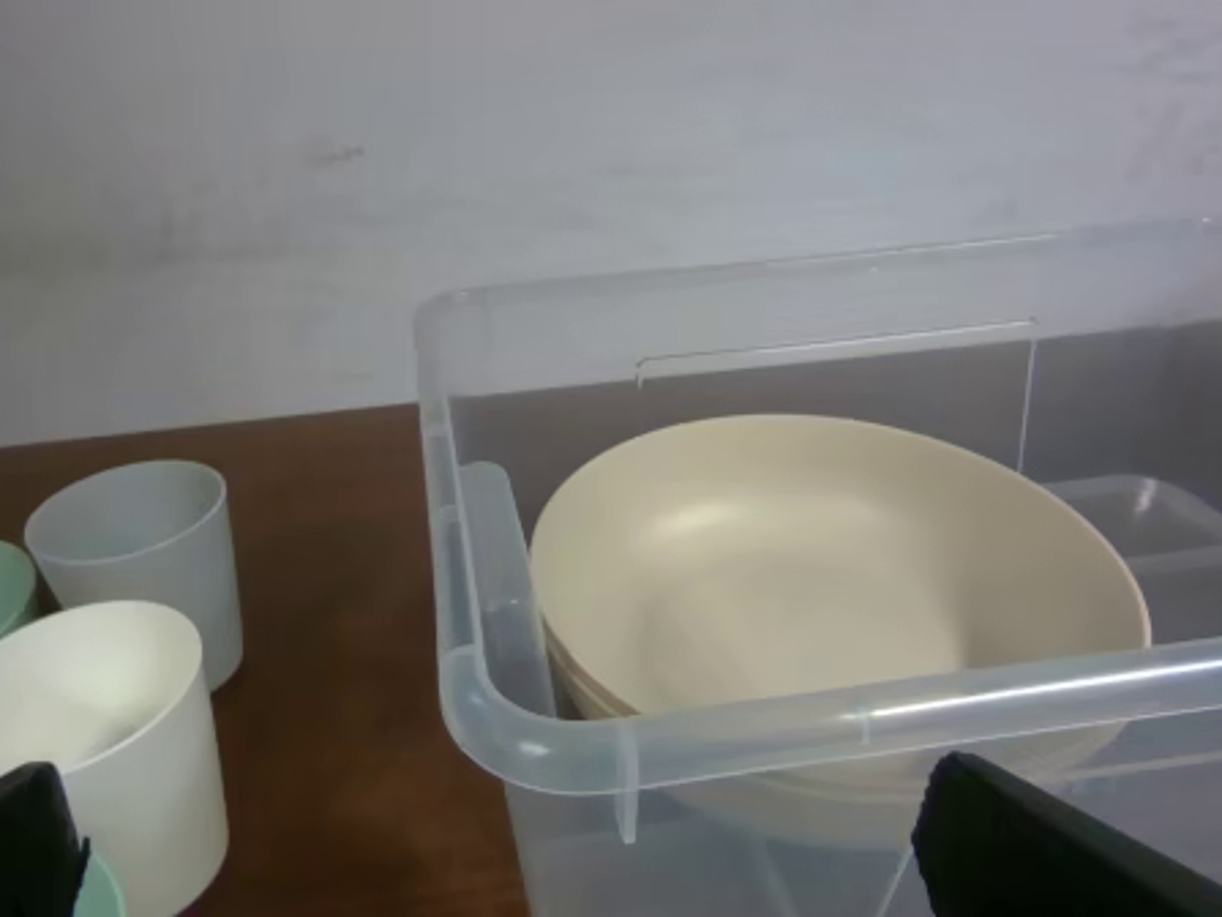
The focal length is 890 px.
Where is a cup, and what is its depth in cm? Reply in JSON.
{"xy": [102, 519], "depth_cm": 36.6}
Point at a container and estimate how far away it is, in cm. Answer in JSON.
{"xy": [1070, 350], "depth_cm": 41.9}
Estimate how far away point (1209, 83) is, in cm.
57.3
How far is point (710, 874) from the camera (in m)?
0.191
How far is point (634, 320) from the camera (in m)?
0.385
